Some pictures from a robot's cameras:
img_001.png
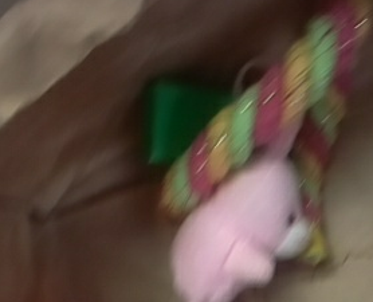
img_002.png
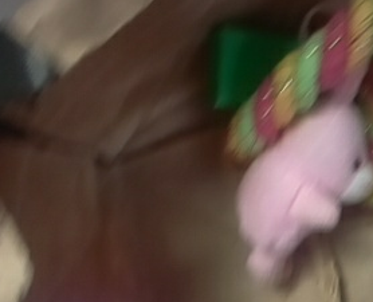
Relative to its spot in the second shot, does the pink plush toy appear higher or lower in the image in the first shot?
lower
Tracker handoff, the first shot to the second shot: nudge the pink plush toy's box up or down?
up
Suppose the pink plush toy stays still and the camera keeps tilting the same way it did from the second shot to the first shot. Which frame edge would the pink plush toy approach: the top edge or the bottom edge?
the bottom edge
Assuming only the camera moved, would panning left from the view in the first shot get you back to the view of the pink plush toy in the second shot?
yes
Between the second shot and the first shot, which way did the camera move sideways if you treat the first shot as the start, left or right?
left
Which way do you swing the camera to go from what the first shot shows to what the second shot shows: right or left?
left
